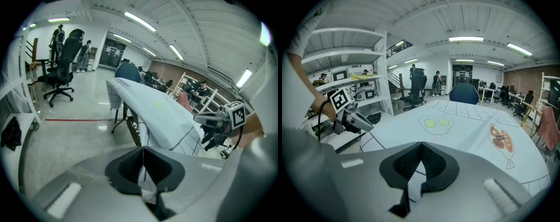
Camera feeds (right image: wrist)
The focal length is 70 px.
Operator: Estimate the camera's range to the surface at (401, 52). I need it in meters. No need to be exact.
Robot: 3.19 meters, roughly.
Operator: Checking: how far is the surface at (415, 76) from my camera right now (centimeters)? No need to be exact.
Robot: I'd say 128 centimeters.
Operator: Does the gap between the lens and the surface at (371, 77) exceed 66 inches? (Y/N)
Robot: N.
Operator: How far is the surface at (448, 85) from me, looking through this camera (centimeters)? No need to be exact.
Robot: It's about 400 centimeters away.
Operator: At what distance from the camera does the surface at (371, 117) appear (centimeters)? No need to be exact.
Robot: 111 centimeters or so.
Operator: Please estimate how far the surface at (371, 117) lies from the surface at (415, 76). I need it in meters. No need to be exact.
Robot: About 1.21 meters, straight-line.
